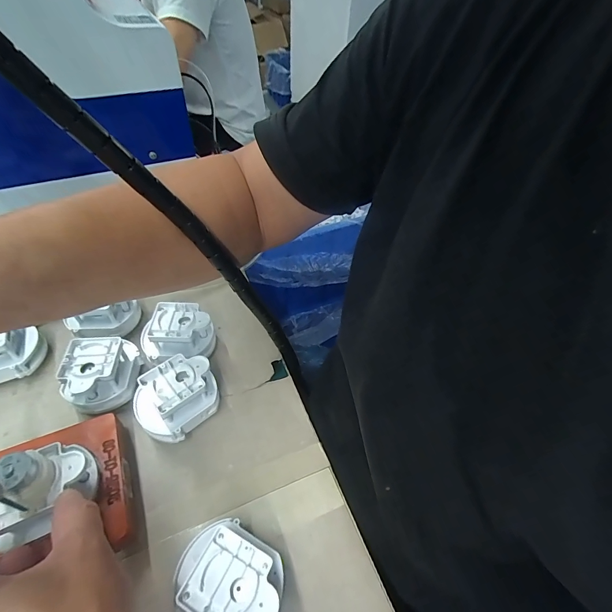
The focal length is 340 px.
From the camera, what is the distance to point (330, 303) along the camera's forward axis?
3.433ft

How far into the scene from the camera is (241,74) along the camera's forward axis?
36.43 inches

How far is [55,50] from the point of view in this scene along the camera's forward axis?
0.437 m

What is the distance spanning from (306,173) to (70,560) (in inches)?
10.38

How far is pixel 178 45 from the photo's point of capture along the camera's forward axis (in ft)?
2.545

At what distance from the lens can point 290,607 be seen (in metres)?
0.239

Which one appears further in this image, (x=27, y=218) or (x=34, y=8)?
(x=34, y=8)

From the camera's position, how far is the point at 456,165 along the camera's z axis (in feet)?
0.598

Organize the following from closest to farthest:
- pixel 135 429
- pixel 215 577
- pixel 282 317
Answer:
1. pixel 215 577
2. pixel 135 429
3. pixel 282 317

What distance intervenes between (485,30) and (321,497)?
0.329 metres

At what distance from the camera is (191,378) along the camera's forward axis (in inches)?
11.79

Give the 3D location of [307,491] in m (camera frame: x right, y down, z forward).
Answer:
(0.001, 0.156, 0.288)

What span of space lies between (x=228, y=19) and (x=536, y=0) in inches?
38.05

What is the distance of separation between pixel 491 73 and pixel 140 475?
0.366 m

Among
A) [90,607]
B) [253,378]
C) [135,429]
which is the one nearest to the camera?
[90,607]

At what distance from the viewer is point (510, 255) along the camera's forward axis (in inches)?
6.74

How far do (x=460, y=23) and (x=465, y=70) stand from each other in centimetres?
2.5

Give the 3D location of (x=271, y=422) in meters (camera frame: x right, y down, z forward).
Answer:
(-0.033, 0.111, 0.325)

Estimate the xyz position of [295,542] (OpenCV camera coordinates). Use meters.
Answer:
(-0.008, 0.182, 0.264)

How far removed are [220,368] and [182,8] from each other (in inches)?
30.78

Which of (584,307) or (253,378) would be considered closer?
(584,307)

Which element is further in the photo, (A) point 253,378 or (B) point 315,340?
(B) point 315,340

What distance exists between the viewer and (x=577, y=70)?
149mm
